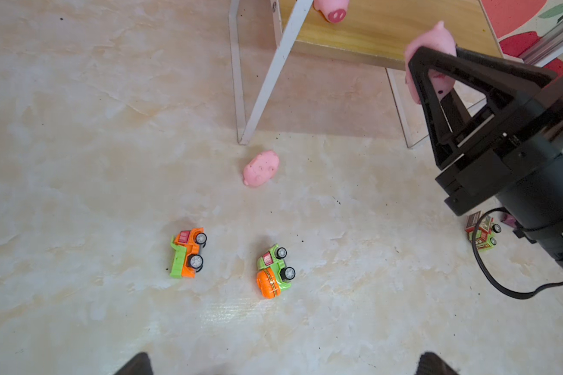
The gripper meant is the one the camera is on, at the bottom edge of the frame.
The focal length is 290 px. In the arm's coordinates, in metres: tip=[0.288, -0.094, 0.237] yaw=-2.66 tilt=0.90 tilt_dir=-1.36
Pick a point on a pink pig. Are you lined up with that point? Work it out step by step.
Pink pig: pixel (331, 2)
Spot straight below the gripper: (213, 340)
Offset right in the image ≈ 0.060 m
Offset up in the image ≈ 0.249 m
Image right, in the arm's axes = (cos(yaw), sin(yaw)) = (cos(-2.66), sin(-2.66)) = (-0.886, -0.463)
Image up, in the arm's axes = (-sin(yaw), cos(yaw)) = (0.463, -0.886)
Move = offset right · image right + offset up · image up = 0.060 · (-0.886, -0.463) + 0.249 · (0.463, -0.886) = (0.062, -0.248) m
New position = tip + move = (0.288, -0.094) + (0.062, -0.248) = (0.350, -0.342) m
Length of the move = √(0.062² + (-0.248)²) = 0.256 m
Lined up (within 0.02 m)? 0.256 ≥ 0.02, so no
